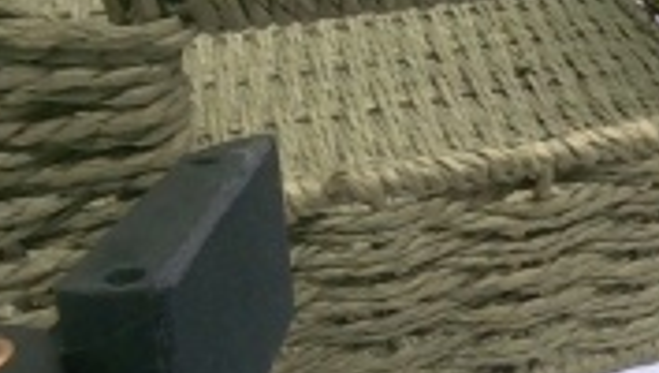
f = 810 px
Please report the distance between the lens and the surface at (20, 39). In millimetres, please. Answer in JSON. -> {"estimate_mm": 103}
Determine the distance from the surface at (478, 20) to the handle cutout located at (426, 80). In millimetres, please. Answer in JSON. -> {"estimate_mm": 44}
So how far away from us is the surface at (303, 218) in this picture (millimetres)? Answer in JSON. -> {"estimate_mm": 135}
From the camera, how far is the handle cutout located at (426, 80) (millimetres)? Answer in JSON. -> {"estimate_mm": 266}
Where along the depth axis is the surface at (143, 359), counting from the camera (millimetres)? Answer in JSON. -> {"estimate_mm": 78}
Roughly how far is the surface at (437, 289) from the surface at (303, 218) in the actual scene (millimetres)? Answer in JSON. -> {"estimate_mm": 32}
Distance to the surface at (437, 289) exceeds distance to the surface at (199, 330) by how much (millimetres)? Answer in JSON. -> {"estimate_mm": 68}
What's the depth to the surface at (418, 363) (millimetres)? Answer in JSON. -> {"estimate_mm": 163}
